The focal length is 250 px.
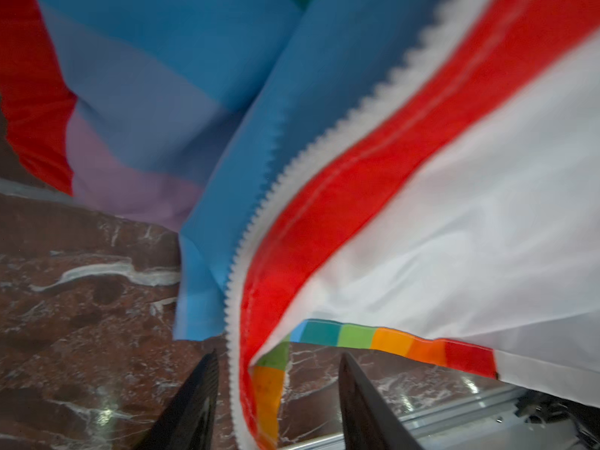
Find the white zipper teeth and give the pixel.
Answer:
(306, 156)

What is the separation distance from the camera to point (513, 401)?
0.400m

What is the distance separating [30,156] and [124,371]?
136mm

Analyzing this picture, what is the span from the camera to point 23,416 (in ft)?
0.471

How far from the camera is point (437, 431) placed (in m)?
0.369

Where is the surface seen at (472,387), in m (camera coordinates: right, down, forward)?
(0.209, 0.187, 0.333)

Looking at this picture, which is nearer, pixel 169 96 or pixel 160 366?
pixel 169 96

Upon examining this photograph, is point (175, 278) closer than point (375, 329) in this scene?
Yes

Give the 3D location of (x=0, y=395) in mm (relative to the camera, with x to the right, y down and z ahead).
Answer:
(-175, 93, 131)

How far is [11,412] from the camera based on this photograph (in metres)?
0.139

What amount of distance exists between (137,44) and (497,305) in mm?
271

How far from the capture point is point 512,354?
217mm

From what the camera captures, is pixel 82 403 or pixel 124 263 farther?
pixel 82 403

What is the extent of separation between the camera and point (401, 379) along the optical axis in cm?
26.7

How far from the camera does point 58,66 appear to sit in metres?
0.064

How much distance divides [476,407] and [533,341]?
221 mm

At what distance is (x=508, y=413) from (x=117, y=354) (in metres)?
0.543

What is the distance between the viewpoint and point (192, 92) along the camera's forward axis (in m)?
0.071
